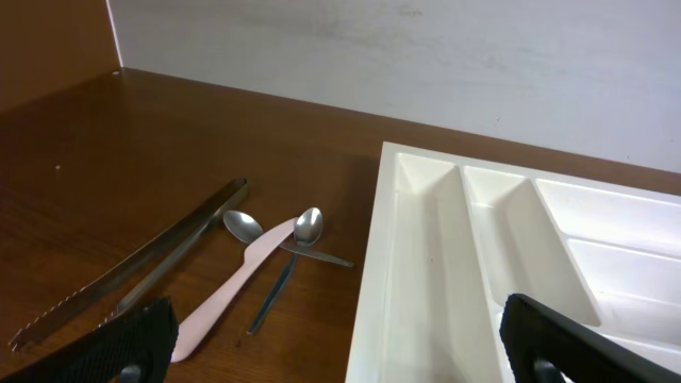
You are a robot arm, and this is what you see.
<question>With depth held fixed, what translation aligns the gripper with the pink knife?
A. left 0.106 m, down 0.125 m
B. right 0.106 m, down 0.125 m
C. right 0.106 m, up 0.125 m
D. left 0.106 m, up 0.125 m</question>
<answer>A</answer>
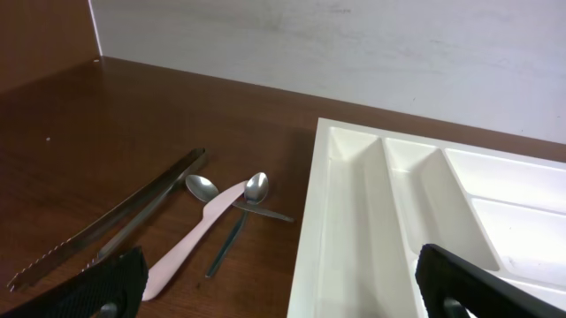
<question>With depth held fixed, what translation aligns the gripper with the pink knife?
A. left 0.106 m, up 0.126 m
B. right 0.106 m, down 0.126 m
C. right 0.106 m, up 0.126 m
D. left 0.106 m, down 0.126 m</question>
<answer>D</answer>
